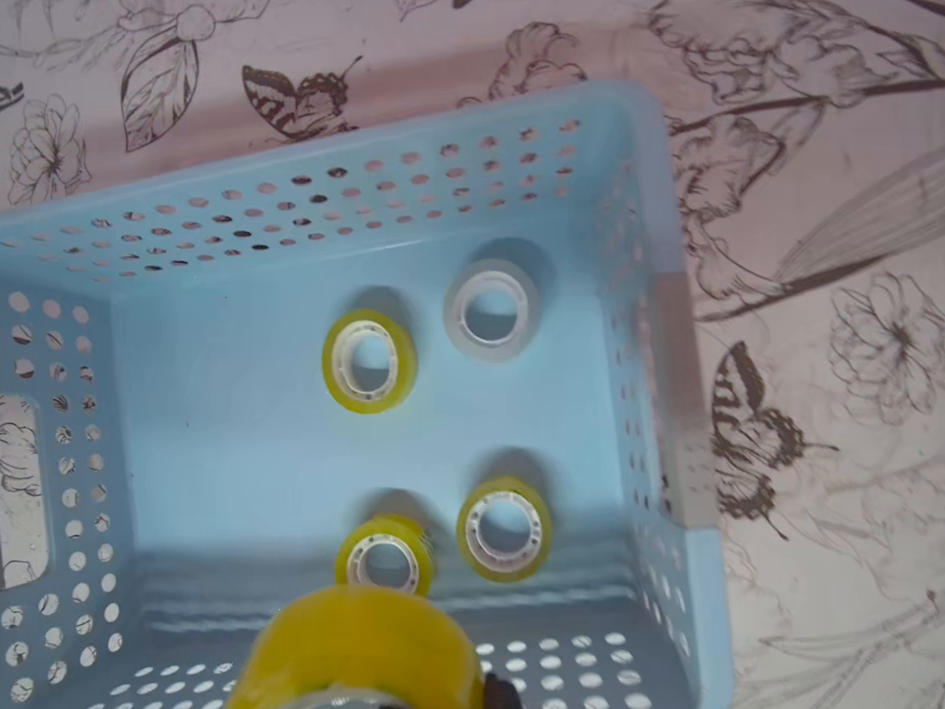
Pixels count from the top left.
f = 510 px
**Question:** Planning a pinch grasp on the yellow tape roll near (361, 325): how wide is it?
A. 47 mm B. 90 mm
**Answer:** A

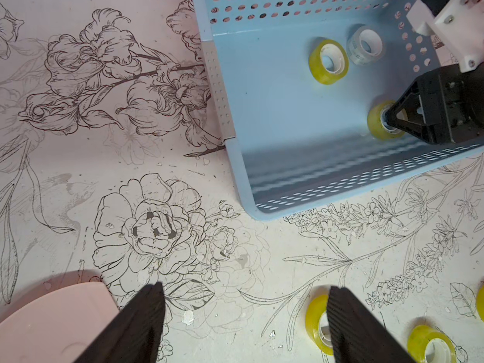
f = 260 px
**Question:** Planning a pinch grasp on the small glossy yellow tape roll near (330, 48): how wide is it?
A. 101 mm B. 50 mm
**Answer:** B

